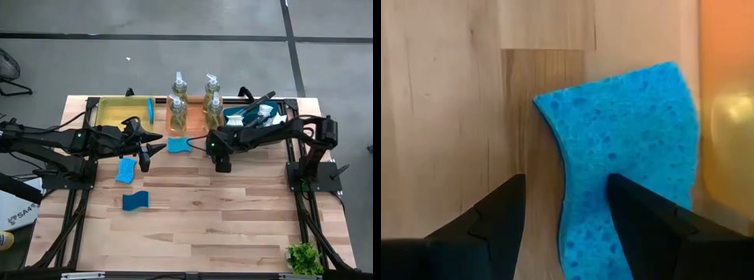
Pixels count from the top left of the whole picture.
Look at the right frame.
Relative to the gripper's fingertips, the blue wavy-edged sponge at (627, 156) is positioned 23 millimetres right, 13 millimetres up and 1 millimetre forward.
